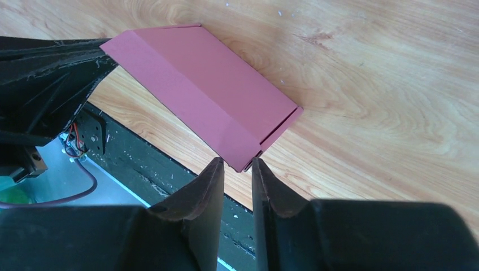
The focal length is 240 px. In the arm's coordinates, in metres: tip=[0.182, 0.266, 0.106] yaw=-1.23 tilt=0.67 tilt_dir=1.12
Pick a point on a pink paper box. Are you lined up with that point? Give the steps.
Pink paper box: pixel (231, 106)
Where the gripper would land, going straight down: (227, 163)
Offset right in the picture ≈ -0.011 m
Offset up in the picture ≈ 0.027 m
Picture right, in the arm's axes = (cos(yaw), sin(yaw)) = (cos(-1.23), sin(-1.23)) = (0.334, -0.942)
Picture up, in the arm's axes = (-sin(yaw), cos(yaw)) = (0.942, 0.334)
Move = offset right × picture right + offset up × picture up = -0.011 × (0.334, -0.942) + 0.027 × (0.942, 0.334) = (0.022, 0.019) m
New position = tip + move = (0.182, 0.266) + (0.022, 0.019) = (0.204, 0.285) m
Distance to move = √(0.022² + 0.019²) = 0.029 m
Lined up (within 0.02 m)? 0.029 ≥ 0.02, so no
